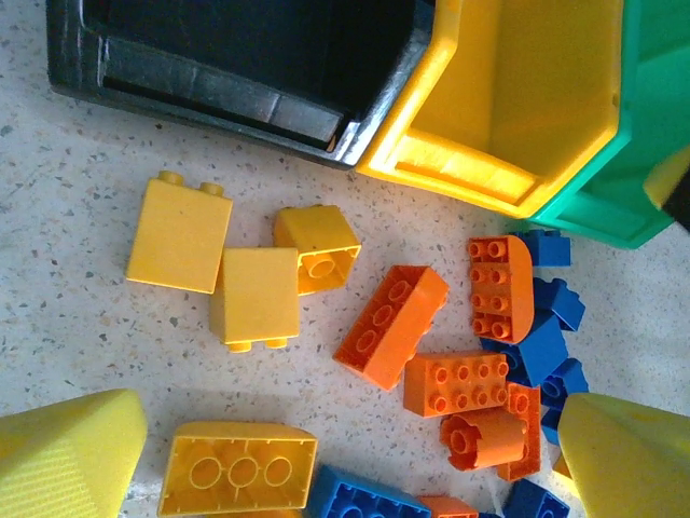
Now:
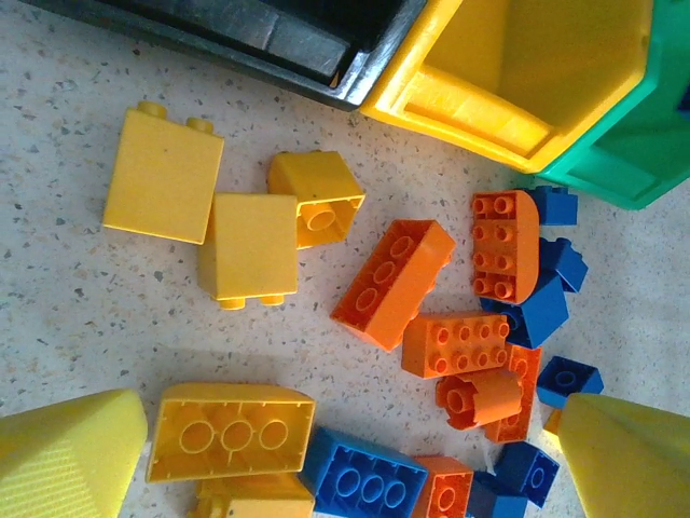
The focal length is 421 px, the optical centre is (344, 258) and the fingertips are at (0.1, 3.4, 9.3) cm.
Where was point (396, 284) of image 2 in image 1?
[393, 326]
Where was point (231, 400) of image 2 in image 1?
[238, 438]
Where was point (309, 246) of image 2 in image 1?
[312, 292]
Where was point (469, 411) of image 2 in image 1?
[472, 451]
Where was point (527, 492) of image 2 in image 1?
out of view
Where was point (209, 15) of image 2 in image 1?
[220, 98]
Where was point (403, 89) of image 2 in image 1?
[393, 149]
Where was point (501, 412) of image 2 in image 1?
[505, 452]
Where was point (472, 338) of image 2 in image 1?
[471, 377]
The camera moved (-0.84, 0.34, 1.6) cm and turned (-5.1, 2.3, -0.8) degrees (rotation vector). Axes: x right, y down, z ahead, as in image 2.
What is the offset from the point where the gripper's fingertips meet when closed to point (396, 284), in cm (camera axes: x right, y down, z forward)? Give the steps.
In image 1: (393, 326)
Lens distortion: small
Corrected for the turn = (393, 326) rotated by (5.1, -2.3, 0.8) degrees = (375, 288)
Shift in x = 375 - 396 = -21 px
Pixels from centre = 375 - 344 = 31 px
Depth = (focal length × move right - pixels from centre × move ahead) / shift = (421 × (-0.84) - 31 × 1.6) / (-21) = (-353.64 - 49.6) / (-21) = -403.24 / (-21) = 19.2 cm
Right of the camera = (x - centre x) × depth / focal length = (396 - 344) × 19.2 / 421 = 2.4 cm
Down from the camera = (y - centre y) × depth / focal length = (284 - 258) × 19.2 / 421 = 1.2 cm
Offset = (right, down, depth) - fingertips = (2.4, 1.2, 19.2) - (0.1, 3.4, 9.3) = (2.3, -2.2, 9.9) cm
Between the fingers? no
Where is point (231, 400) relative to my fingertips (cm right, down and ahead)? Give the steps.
In image 1: (238, 438)
Lens distortion: small, but the shift is too small to rely on once the turn is undone
Depth ≈ 16.3 cm
Right of the camera = (x - centre x) × depth / focal length = (231 - 344) × 16.3 / 421 = -4.4 cm
Down from the camera = (y - centre y) × depth / focal length = (400 - 258) × 16.3 / 421 = 5.5 cm
Offset = (right, down, depth) - fingertips = (-4.4, 5.5, 16.3) - (0.1, 3.4, 9.3) = (-4.5, 2.1, 7.0) cm
Between the fingers? no
